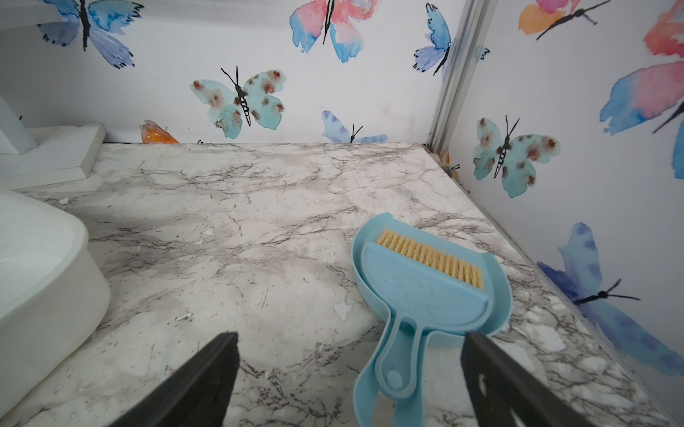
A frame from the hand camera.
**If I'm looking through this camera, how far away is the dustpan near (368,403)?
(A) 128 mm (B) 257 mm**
(A) 128 mm

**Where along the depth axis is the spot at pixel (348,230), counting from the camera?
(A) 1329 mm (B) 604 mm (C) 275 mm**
(C) 275 mm

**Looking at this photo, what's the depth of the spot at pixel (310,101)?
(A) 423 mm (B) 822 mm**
(A) 423 mm

